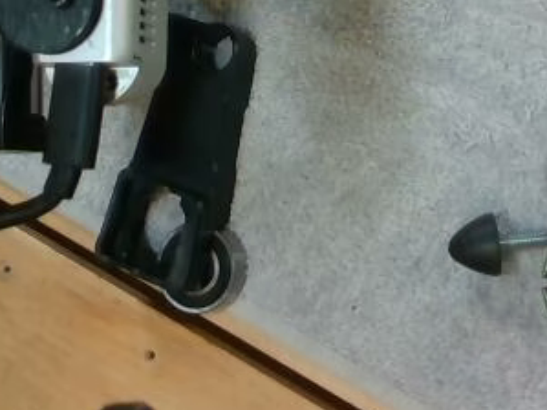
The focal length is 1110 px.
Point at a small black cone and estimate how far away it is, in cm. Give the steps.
Position in the image: (474, 244)
Endpoints: (475, 218), (475, 269)
Span in the image = 269 - 218 = 51 px
Actual span ≈ 1.6 cm
Distance = focal length × actual span / span in the image = 1110 × 1.6 / 51 = 34.8 cm
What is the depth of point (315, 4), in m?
0.379
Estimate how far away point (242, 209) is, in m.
0.386
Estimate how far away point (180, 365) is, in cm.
39.0
